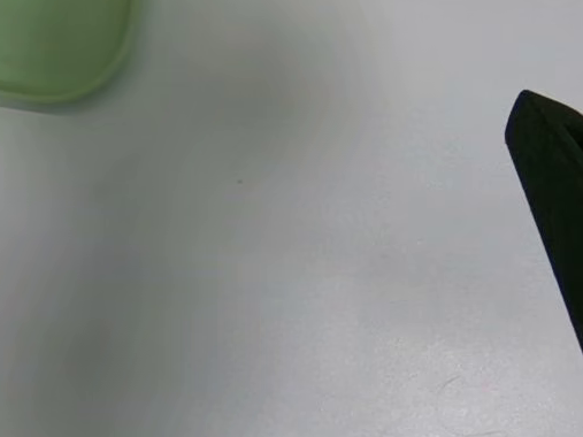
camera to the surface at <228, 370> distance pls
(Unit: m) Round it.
Maybe 0.29 m.

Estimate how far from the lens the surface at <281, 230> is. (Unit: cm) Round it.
Looks like 29 cm.

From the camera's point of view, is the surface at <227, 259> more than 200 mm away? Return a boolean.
True

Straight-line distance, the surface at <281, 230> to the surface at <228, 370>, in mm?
It comes to 57 mm.

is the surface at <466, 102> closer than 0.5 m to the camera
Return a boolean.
True

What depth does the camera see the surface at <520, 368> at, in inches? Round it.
About 12 in from the camera.

